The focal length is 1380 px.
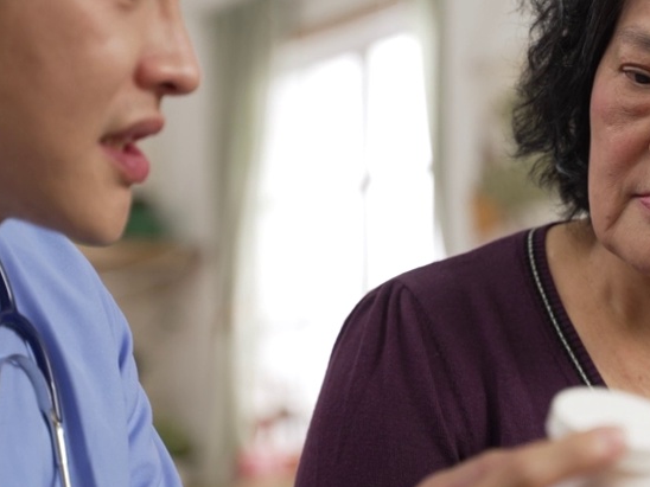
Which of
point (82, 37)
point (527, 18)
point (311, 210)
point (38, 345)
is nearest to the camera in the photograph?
point (82, 37)

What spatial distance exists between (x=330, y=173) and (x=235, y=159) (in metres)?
0.58

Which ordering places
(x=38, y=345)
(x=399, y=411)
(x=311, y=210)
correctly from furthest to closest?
(x=311, y=210) > (x=399, y=411) > (x=38, y=345)

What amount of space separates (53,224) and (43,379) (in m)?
0.21

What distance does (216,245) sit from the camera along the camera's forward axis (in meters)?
7.11

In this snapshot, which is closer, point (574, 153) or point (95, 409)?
point (95, 409)

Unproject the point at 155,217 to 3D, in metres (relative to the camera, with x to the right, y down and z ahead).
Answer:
(-0.86, -0.13, 7.20)

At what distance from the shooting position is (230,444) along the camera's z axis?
6.92 m

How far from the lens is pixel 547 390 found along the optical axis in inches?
58.2

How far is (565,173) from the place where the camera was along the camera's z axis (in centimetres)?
170

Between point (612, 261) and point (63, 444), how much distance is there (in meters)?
0.72

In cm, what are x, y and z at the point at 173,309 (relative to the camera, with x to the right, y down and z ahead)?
(-79, 35, 739)

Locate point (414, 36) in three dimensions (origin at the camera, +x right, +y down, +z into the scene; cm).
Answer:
(39, -89, 597)

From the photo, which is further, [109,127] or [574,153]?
[574,153]

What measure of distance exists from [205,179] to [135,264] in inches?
22.4

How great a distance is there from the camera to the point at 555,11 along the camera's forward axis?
1.65 meters

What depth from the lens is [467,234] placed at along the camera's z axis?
16.1ft

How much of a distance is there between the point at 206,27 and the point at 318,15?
817 mm

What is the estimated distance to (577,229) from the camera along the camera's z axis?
1.66m

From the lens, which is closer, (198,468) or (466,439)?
(466,439)

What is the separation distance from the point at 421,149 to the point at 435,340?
4.51m

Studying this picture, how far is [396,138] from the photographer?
613 centimetres

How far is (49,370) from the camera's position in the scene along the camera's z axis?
45.1 inches
